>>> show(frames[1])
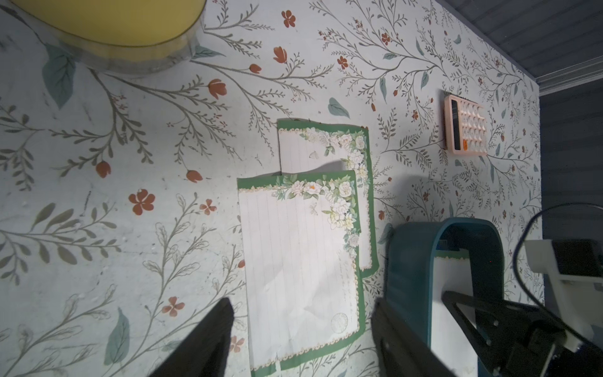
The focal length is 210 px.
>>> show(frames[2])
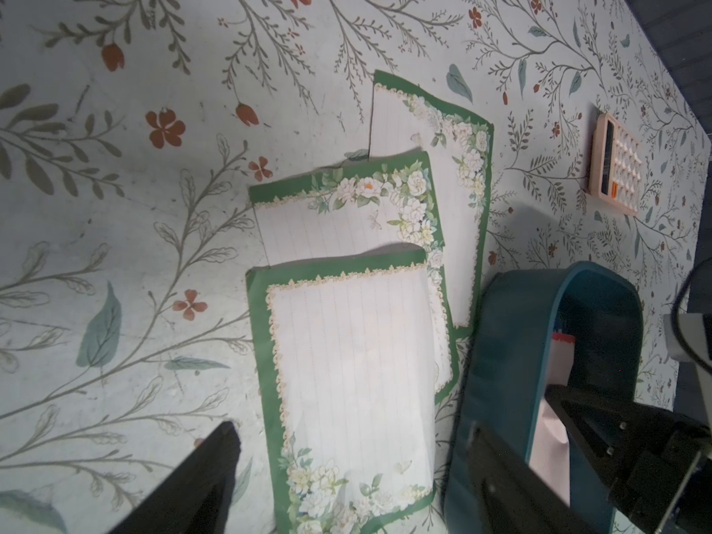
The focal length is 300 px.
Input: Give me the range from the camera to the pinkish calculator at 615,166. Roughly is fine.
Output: 339 mm
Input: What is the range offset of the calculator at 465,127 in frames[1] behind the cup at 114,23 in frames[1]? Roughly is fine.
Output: 241 mm
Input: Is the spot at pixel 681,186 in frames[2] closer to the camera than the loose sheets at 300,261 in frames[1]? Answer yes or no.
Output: no
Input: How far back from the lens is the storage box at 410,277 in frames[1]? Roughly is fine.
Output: 228 mm
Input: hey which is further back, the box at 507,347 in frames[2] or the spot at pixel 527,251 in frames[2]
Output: the spot at pixel 527,251 in frames[2]
